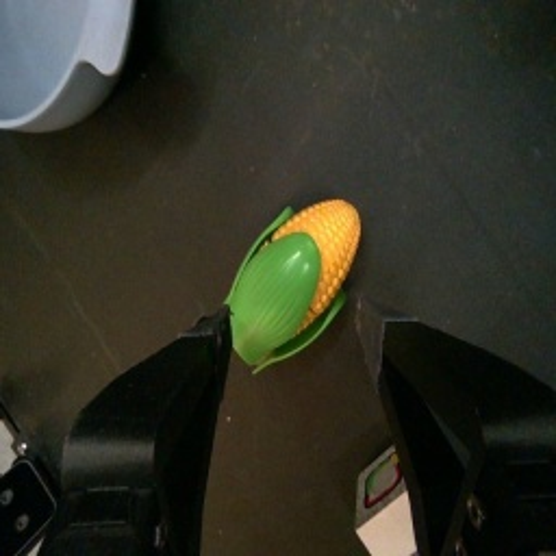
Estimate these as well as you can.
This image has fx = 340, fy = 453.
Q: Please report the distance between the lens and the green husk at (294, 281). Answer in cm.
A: About 16.3 centimetres from the camera.
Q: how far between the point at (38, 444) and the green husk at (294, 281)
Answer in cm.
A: I get 24.8 centimetres.
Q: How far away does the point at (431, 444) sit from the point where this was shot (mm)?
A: It's about 108 millimetres away.
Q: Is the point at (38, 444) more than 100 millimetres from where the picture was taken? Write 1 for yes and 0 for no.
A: 1
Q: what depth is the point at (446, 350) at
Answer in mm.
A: The camera is 95 millimetres from the point at (446, 350).
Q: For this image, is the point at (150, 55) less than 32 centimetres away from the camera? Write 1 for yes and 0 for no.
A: 1
